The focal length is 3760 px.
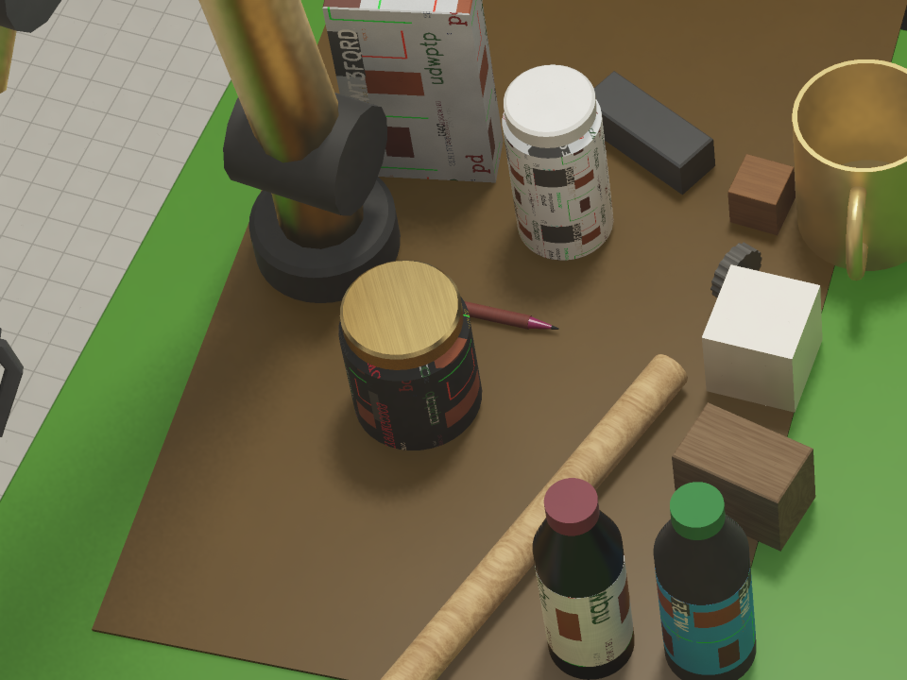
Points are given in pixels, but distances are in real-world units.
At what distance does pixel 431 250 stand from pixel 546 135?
15.4 centimetres

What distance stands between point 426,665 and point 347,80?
0.391m

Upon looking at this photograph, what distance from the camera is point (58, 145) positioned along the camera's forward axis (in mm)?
3542

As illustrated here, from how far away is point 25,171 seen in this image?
3528 millimetres

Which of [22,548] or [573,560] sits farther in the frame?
[22,548]

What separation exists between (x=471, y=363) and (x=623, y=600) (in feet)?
0.654

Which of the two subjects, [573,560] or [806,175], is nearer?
[573,560]

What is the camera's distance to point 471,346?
7.404 ft

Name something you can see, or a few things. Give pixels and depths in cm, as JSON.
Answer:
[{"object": "jar", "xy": [557, 162], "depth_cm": 228.0}, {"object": "bottle", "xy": [582, 583], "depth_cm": 210.2}]

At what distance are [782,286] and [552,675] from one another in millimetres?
279

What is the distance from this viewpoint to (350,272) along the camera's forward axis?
2342 millimetres

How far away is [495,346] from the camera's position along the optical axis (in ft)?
7.658

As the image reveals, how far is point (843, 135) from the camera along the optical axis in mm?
2360

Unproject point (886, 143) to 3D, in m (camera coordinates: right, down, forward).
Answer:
(0.273, -0.124, 2.365)

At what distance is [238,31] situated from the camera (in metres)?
2.146

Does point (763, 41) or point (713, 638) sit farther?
point (763, 41)

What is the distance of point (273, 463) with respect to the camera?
230.1 cm

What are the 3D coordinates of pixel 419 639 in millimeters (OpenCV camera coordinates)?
(-20, 175, 2189)
